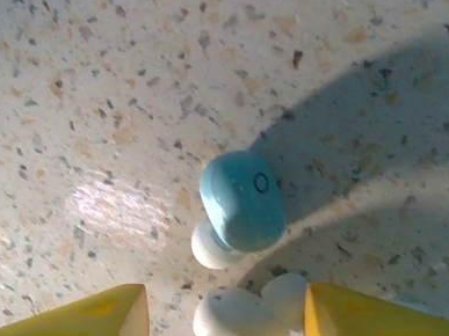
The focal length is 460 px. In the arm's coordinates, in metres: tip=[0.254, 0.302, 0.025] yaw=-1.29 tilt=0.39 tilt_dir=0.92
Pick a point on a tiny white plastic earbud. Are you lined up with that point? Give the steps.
Tiny white plastic earbud: at (241, 329)
Where the gripper would land: (231, 295)
Gap right in the picture ≈ 0.002 m
Gap up in the picture ≈ -0.007 m
Picture right, in the arm's axes = (cos(yaw), sin(yaw)) = (cos(-1.29), sin(-1.29)) = (0.277, -0.961)
Picture up, in the arm's axes = (-sin(yaw), cos(yaw)) = (0.961, 0.277)
Move = gap right × picture right + gap up × picture up = 0.002 × (0.277, -0.961) + (-0.007) × (0.961, 0.277) = (-0.006, -0.004) m
Target = tip + move = (0.254, 0.302) + (-0.006, -0.004) = (0.248, 0.298) m
Length of the move = √((-0.006)² + (-0.004)²) = 0.007 m
Lined up (within 0.02 m)? 0.007 < 0.02, so yes
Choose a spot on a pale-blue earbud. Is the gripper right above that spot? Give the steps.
Pale-blue earbud: at (243, 202)
Where the gripper would land: (231, 295)
Gap right in the picture ≈ 0.003 m
Gap up in the picture ≈ 0.022 m
Picture right, in the arm's axes = (cos(yaw), sin(yaw)) = (cos(-1.29), sin(-1.29)) = (0.277, -0.961)
Picture up, in the arm's axes = (-sin(yaw), cos(yaw)) = (0.961, 0.277)
Move = gap right × picture right + gap up × picture up = 0.003 × (0.277, -0.961) + 0.022 × (0.961, 0.277) = (0.022, 0.003) m
Target = tip + move = (0.254, 0.302) + (0.022, 0.003) = (0.276, 0.305) m
Length of the move = √(0.022² + 0.003²) = 0.022 m
Lined up (within 0.02 m)? 0.022 ≥ 0.02, so no
